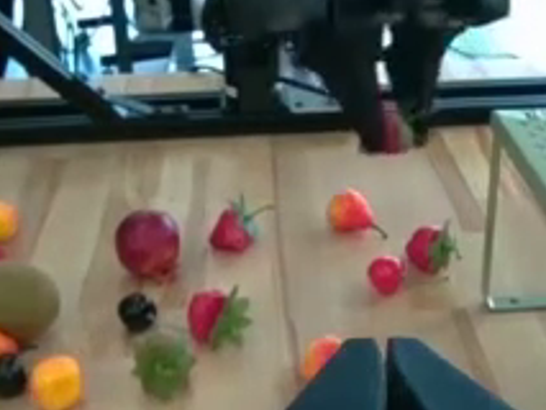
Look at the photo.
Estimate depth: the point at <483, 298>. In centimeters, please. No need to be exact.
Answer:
55 centimeters
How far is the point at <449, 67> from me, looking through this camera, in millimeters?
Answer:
926 millimeters
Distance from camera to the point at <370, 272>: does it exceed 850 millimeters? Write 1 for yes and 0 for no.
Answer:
0
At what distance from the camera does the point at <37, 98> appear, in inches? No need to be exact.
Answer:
34 inches
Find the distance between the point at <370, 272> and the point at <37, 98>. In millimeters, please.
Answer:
449 millimeters
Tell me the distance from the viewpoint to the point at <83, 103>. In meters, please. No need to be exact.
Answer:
0.81 meters
